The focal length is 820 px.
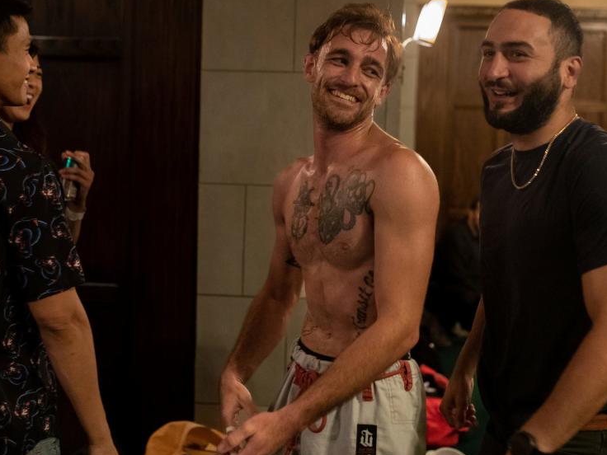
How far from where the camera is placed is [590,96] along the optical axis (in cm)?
795

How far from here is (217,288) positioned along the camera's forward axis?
321 cm

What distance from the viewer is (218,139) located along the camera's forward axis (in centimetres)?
315

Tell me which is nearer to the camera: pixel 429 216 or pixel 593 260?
pixel 593 260

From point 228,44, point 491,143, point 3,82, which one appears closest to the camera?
point 3,82

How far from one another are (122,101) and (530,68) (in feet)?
6.33

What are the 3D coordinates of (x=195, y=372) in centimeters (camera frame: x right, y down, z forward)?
(-43, 58, 327)

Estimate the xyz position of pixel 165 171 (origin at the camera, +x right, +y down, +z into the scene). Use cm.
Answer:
(-53, -22, 319)

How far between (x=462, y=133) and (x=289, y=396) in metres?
6.52

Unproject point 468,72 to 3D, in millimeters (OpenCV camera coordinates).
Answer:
(1639, -1541, 8081)

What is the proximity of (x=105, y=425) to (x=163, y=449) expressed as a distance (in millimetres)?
1174

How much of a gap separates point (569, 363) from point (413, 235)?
0.44m

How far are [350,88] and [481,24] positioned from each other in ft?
21.5

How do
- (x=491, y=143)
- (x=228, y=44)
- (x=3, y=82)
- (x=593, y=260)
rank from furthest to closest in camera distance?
(x=491, y=143)
(x=228, y=44)
(x=3, y=82)
(x=593, y=260)

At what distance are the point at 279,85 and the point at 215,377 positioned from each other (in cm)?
118

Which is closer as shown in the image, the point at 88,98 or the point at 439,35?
the point at 88,98

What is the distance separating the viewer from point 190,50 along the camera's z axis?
10.3 ft

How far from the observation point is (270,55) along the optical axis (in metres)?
3.11

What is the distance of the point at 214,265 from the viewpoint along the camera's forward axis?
10.5 feet

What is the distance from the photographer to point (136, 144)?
3183mm

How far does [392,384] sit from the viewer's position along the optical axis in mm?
1813

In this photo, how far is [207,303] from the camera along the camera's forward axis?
10.6 feet

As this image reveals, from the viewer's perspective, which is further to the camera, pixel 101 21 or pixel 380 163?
pixel 101 21
